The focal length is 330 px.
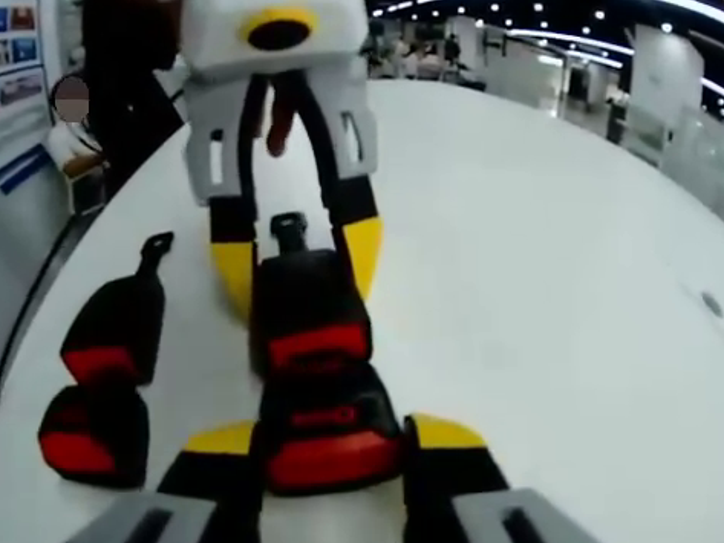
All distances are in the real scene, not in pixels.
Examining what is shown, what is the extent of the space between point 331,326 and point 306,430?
4.5cm

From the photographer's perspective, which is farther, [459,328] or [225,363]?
[459,328]

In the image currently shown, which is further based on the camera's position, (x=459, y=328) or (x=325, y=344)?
(x=459, y=328)

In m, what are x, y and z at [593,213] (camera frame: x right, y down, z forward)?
(0.279, -0.069, 0.309)

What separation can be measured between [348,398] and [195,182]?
0.397ft

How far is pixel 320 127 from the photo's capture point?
0.149 m

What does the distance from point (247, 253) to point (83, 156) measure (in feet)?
6.167

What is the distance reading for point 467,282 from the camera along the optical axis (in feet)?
0.673

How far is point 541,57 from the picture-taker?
3.882 m

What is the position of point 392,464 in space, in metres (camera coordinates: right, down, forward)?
(0.012, 0.066, 0.097)

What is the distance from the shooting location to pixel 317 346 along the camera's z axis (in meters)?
0.128

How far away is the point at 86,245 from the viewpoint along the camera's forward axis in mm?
238

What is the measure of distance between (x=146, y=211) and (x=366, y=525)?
0.344 meters

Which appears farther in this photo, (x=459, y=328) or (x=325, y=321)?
(x=459, y=328)

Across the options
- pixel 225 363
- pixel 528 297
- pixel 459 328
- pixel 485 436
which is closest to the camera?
pixel 485 436

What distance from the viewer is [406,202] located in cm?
29.3

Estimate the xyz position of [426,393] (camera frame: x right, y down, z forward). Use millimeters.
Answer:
(31, 57, 141)

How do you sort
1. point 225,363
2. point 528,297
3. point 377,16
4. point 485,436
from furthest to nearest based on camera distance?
1. point 377,16
2. point 528,297
3. point 225,363
4. point 485,436

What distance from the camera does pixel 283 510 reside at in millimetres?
95

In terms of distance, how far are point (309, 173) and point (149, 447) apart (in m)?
0.313

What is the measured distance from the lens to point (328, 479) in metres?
0.093

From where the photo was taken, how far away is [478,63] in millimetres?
4301

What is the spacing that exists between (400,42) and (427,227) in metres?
5.757
